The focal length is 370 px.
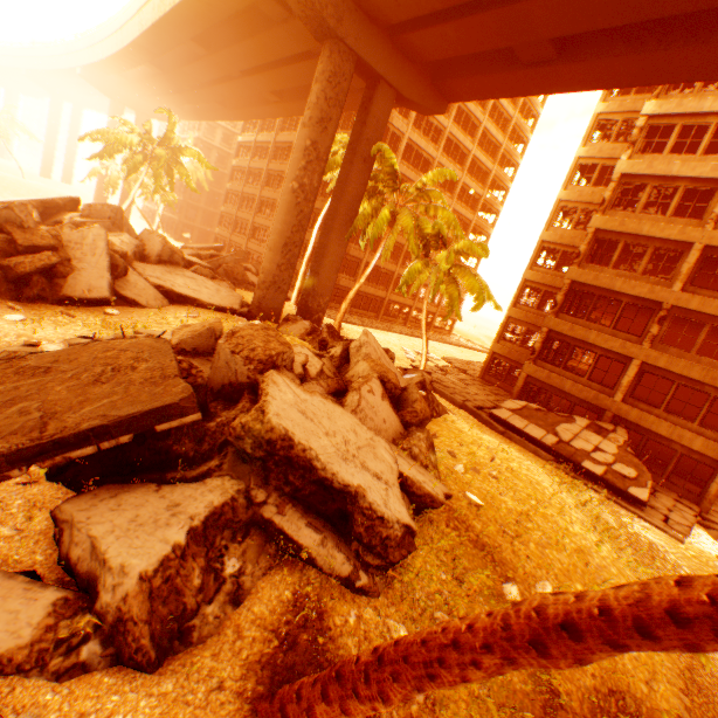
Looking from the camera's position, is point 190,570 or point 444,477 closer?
point 190,570

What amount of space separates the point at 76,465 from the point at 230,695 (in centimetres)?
389

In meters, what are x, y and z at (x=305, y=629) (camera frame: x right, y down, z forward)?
(-0.62, 3.18, 4.42)

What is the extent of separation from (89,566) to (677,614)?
198 inches

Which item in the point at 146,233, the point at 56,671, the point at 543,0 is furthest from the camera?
the point at 146,233

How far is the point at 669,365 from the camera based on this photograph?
1797 cm

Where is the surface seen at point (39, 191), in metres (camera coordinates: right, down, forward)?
(-45.65, -23.95, 53.95)

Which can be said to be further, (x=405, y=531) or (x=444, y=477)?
(x=444, y=477)

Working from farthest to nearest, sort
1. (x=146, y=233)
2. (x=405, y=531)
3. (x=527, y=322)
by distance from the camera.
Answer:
(x=527, y=322)
(x=146, y=233)
(x=405, y=531)

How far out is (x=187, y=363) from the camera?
6.31 meters

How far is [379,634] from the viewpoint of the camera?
4.76 metres

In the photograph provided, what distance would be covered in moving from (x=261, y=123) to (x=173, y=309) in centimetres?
3935

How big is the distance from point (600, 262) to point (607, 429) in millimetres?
11010

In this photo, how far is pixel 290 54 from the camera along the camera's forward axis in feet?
74.9

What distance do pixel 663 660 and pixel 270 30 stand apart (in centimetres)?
3041

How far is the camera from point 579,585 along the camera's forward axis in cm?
847

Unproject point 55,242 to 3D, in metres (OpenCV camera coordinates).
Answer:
(-10.44, -4.00, 13.00)

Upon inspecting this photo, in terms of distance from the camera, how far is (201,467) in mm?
5879

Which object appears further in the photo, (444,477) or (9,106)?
(9,106)

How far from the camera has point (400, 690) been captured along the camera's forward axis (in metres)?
2.82

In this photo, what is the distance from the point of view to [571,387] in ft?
68.8

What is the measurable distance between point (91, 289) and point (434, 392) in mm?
16595

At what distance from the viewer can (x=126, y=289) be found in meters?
14.9
